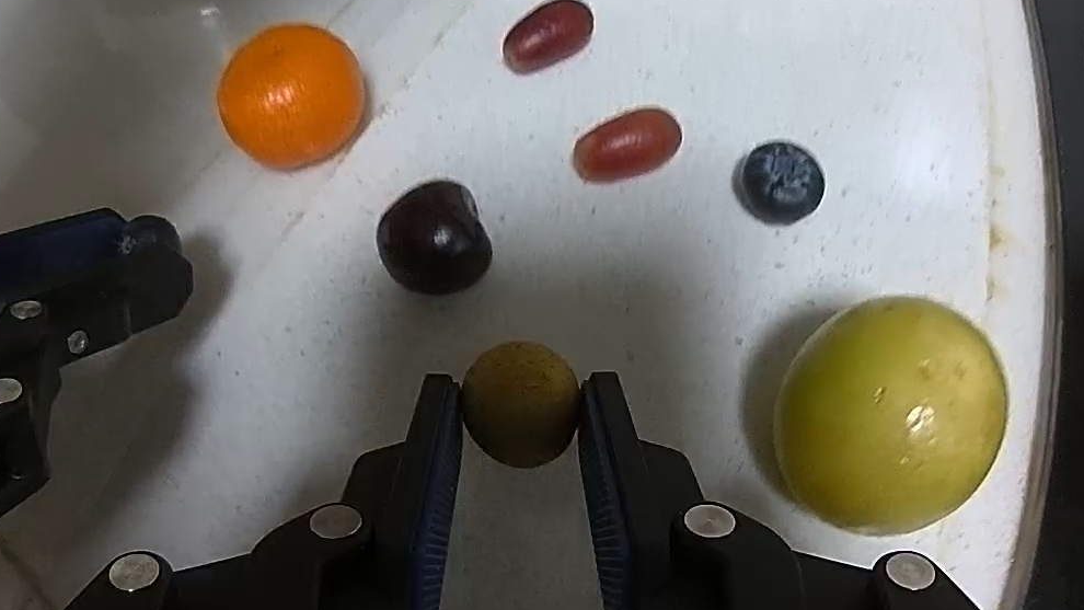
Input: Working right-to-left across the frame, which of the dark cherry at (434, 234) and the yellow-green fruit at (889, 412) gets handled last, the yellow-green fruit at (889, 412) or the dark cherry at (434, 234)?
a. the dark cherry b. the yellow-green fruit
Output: a
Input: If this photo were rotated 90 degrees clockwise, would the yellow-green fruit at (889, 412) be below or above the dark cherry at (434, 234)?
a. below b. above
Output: a
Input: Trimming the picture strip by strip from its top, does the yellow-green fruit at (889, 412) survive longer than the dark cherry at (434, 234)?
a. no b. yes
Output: b
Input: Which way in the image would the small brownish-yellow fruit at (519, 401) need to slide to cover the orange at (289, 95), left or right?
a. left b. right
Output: a
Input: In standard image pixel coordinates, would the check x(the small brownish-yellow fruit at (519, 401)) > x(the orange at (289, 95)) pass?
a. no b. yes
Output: b
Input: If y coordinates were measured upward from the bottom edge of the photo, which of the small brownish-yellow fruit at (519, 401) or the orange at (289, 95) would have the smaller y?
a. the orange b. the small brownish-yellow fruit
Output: b
